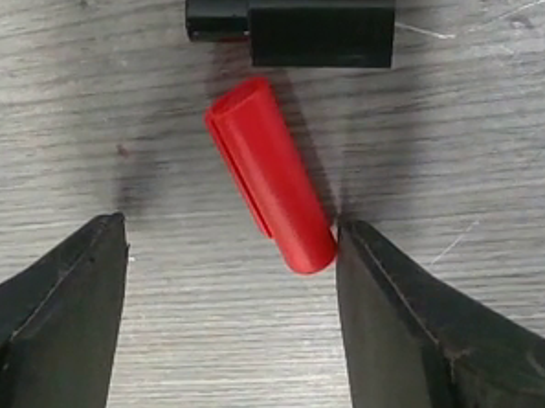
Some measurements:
**For my lab report, what is the width of the small red cap at (274, 177)?**
1.3 cm

**Of the black cap at (298, 24) and the small red cap at (274, 177), which is a longer way from the camera?**
The small red cap

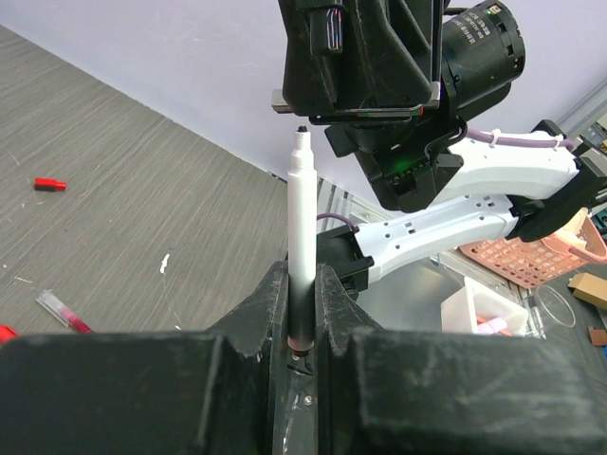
**Of the white pen and the red cap, which is a longer way from the camera?**
The red cap

